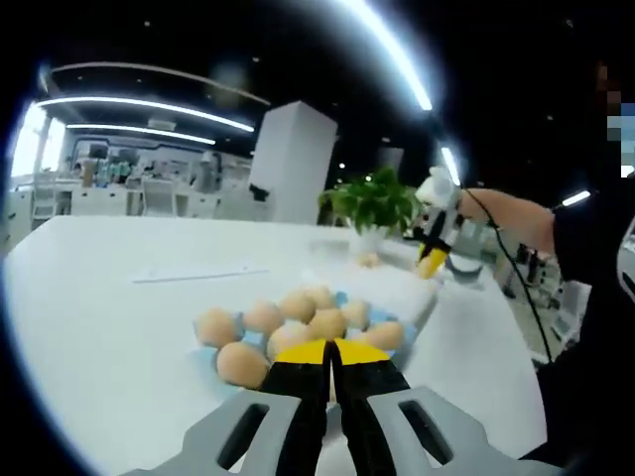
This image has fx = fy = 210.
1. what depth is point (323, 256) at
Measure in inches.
26.9 in.
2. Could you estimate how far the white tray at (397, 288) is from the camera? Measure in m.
0.427 m.
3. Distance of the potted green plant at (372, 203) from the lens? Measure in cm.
73.6 cm.
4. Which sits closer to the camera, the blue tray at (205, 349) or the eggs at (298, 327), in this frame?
The blue tray.
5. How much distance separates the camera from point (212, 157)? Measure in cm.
372.6 cm.
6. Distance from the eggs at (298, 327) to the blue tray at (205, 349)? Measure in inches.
3.5 in.
